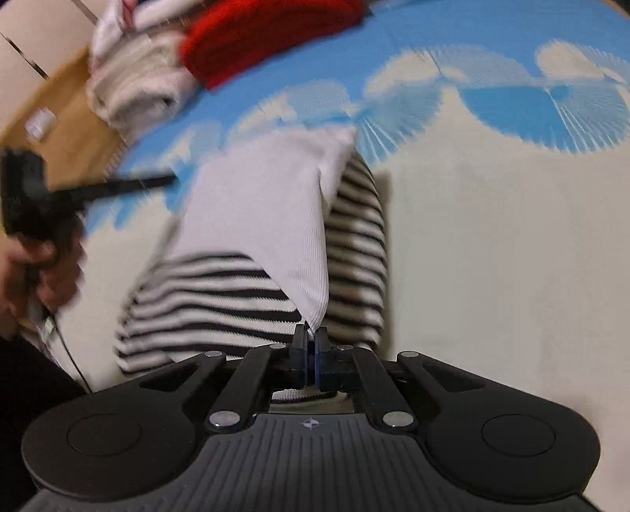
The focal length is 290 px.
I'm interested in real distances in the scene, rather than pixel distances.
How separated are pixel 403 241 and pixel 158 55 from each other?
1063 mm

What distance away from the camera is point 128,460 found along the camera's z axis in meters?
0.038

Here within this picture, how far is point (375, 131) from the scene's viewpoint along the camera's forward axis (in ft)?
1.158

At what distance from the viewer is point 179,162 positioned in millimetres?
632

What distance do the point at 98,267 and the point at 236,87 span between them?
630 millimetres

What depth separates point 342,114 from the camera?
409 mm

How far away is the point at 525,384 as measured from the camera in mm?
156

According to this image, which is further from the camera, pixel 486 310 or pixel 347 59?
pixel 347 59

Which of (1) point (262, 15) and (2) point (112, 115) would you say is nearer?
(1) point (262, 15)

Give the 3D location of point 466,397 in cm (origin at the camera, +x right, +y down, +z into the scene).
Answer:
(3.9, 3.3, 6.1)

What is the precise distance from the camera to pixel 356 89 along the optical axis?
1.413ft

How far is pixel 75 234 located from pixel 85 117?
1245mm

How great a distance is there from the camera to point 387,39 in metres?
0.495

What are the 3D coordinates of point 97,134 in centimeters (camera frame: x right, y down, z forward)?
(-98.9, -60.5, 100.3)

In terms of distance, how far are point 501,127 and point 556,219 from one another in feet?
0.450

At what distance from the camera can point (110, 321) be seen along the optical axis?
45.6 centimetres

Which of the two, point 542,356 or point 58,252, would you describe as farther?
point 58,252
